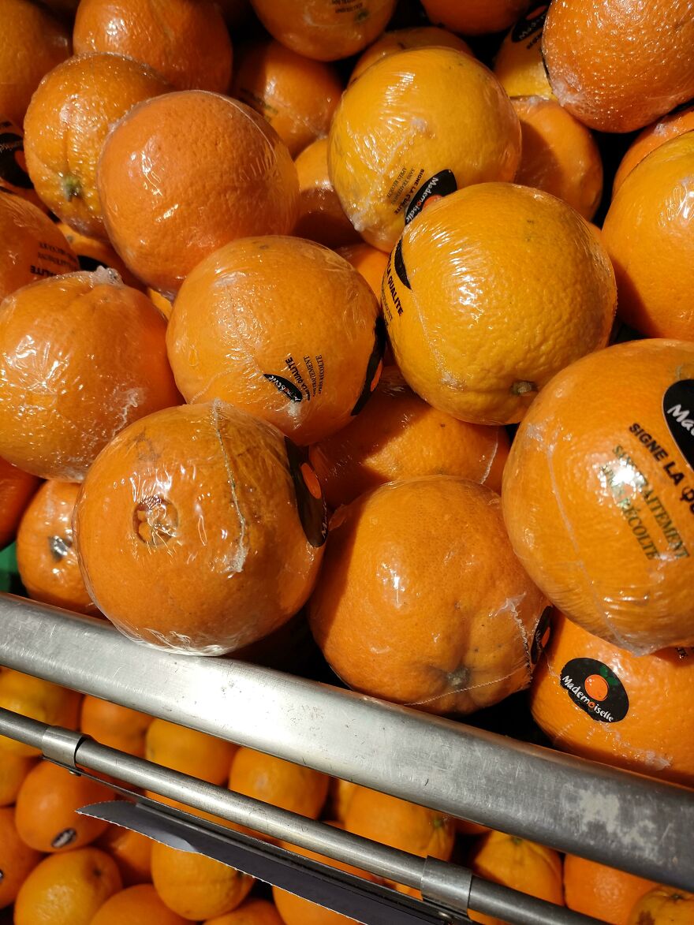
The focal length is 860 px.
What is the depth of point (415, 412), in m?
0.468
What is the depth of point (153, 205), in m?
0.449
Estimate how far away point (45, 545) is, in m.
0.505
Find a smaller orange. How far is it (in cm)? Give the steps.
Pixel: (57, 808)
Opposite edges: (16, 800), (107, 823)
Size in pixels = sqrt((107 - 16)^2 + (823 - 800)^2) = 94 px
Real size: about 6.8 cm
Depth = focal length * real size / size in pixels = 860 * 6.8 / 94 = 62.2 cm
